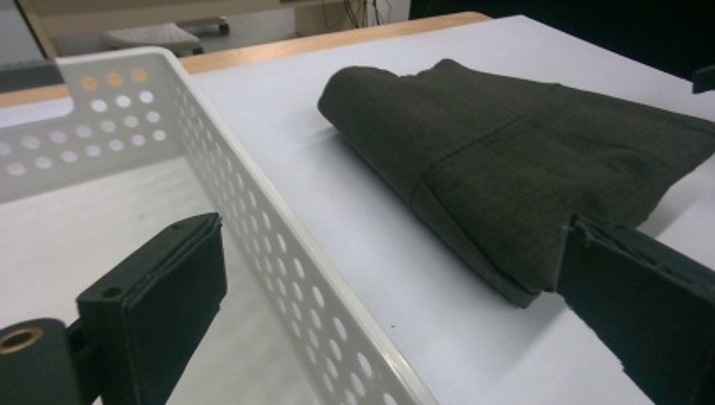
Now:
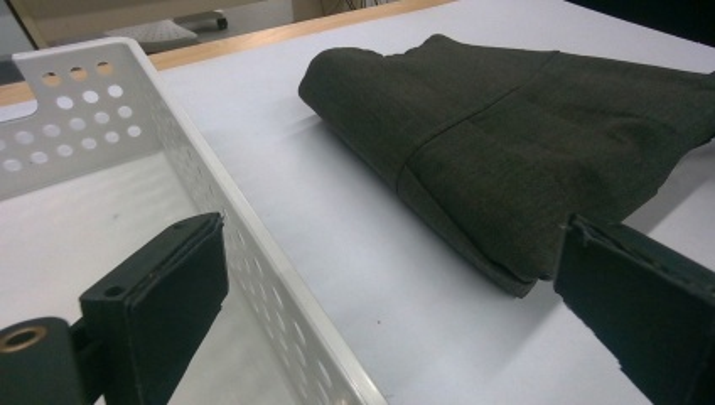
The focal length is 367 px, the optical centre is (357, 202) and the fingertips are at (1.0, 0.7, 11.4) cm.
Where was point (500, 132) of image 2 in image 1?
[509, 155]
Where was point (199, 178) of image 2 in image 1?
[229, 182]
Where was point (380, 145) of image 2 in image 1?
[397, 161]
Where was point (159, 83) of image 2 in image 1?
[195, 91]
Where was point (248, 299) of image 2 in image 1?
[273, 299]
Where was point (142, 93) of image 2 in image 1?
[172, 100]
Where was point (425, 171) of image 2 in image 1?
[441, 187]
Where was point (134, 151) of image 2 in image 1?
[156, 154]
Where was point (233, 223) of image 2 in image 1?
[274, 225]
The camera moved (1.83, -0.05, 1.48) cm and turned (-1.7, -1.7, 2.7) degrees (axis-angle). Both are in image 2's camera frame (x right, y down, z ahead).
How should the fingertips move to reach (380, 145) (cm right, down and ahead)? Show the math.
In image 1: (397, 161)
Lens distortion: small
Corrected for the turn = (397, 161) rotated by (1.7, 1.7, -2.7) degrees = (406, 148)
Disparity in x = 406 - 380 = 26 px
Pixels from centre = 406 - 357 = 49 px
Depth = (focal length × move right - pixels from centre × move ahead) / disparity = (367 × 1.83 - 49 × 1.48) / 26 = (671.61 - 72.52) / 26 = 599.09 / 26 = 23.0 cm
Right of the camera = (x - centre x) × depth / focal length = (380 - 357) × 23.0 / 367 = 1.4 cm
Down from the camera = (y - centre y) × depth / focal length = (145 - 202) × 23.0 / 367 = -3.6 cm
Offset = (right, down, depth) - fingertips = (1.4, -3.6, 23.0) - (1.0, 0.7, 11.4) = (0.4, -4.3, 11.6) cm
Between the fingers? no
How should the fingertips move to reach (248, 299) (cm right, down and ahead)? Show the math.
In image 1: (273, 299)
Lens distortion: small
Corrected for the turn = (273, 299) rotated by (1.7, 1.7, -2.7) degrees = (289, 290)
Disparity in x = 289 - 248 = 41 px
Pixels from centre = 289 - 357 = -68 px
Depth = (focal length × move right - pixels from centre × move ahead) / disparity = (367 × 1.83 - (-68) × 1.48) / 41 = (671.61 - (-100.64)) / 41 = 772.25 / 41 = 18.8 cm
Right of the camera = (x - centre x) × depth / focal length = (248 - 357) × 18.8 / 367 = -5.6 cm
Down from the camera = (y - centre y) × depth / focal length = (299 - 202) × 18.8 / 367 = 5.0 cm
Offset = (right, down, depth) - fingertips = (-5.6, 5.0, 18.8) - (1.0, 0.7, 11.4) = (-6.6, 4.3, 7.4) cm
Between the fingers? no
